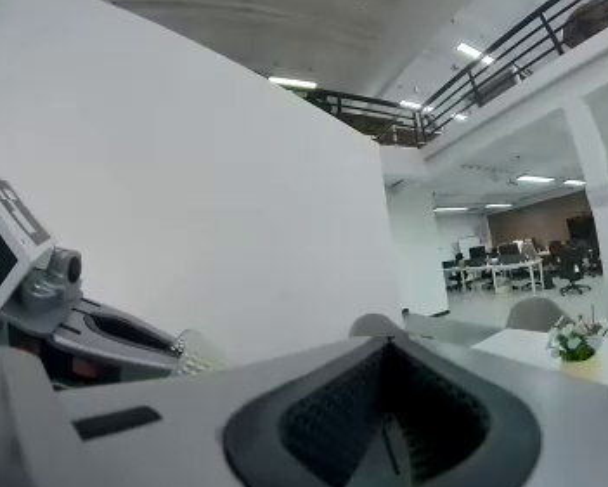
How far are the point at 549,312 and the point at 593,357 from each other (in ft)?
2.799

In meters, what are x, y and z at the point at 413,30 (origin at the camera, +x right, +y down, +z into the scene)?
(1.791, -4.033, 3.680)

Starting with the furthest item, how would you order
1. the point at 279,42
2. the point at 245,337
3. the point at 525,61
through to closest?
the point at 279,42, the point at 525,61, the point at 245,337

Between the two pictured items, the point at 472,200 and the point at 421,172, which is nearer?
the point at 421,172

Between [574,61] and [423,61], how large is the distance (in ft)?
14.942

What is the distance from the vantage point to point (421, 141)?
158.27 inches

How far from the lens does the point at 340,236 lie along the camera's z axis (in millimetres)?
1688

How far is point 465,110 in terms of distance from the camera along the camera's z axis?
9.870ft

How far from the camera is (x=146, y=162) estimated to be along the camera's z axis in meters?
1.334

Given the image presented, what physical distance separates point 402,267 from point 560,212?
13.788 ft

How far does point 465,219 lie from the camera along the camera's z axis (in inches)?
221.35

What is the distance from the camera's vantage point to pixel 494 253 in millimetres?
5074

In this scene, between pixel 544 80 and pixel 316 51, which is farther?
pixel 316 51

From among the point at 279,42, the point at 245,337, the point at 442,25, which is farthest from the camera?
the point at 279,42

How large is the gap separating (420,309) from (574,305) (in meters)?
2.903

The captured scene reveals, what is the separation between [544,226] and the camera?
4.431 meters

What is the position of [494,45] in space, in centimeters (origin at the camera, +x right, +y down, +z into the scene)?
(228.5, -258.0, 218.6)

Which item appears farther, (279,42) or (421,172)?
(279,42)

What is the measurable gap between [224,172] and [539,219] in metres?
6.696

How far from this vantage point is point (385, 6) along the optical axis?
144.83 inches

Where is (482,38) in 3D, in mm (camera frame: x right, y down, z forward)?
(3653, -4598, 3827)

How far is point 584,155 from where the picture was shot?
139.6cm

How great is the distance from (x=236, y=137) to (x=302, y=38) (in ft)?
16.187
